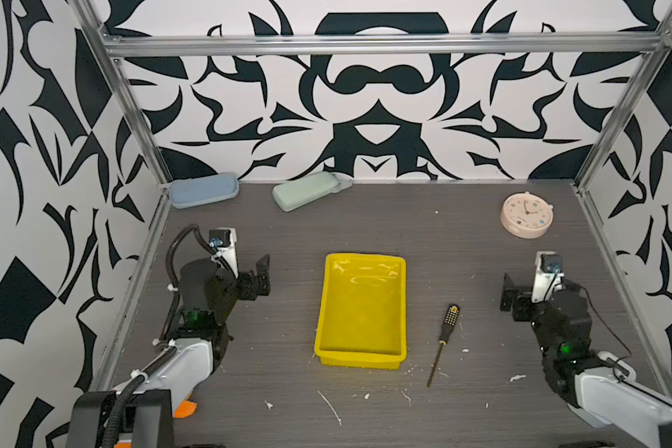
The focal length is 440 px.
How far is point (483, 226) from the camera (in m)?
1.140
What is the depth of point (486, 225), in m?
1.144
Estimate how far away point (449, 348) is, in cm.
93.2
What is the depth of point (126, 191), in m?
1.085
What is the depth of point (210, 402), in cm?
84.9
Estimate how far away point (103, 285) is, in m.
0.961
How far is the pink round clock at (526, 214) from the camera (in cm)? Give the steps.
Opposite edges: (502, 202), (550, 226)
Physical size ≈ 12.9 cm
Size in pixels = √((550 − 502)² + (226 − 202)²) = 54 px
Distance from the camera = focal length × physical size ÷ size in pixels = 440 × 12.9 ÷ 54 = 105.1 cm
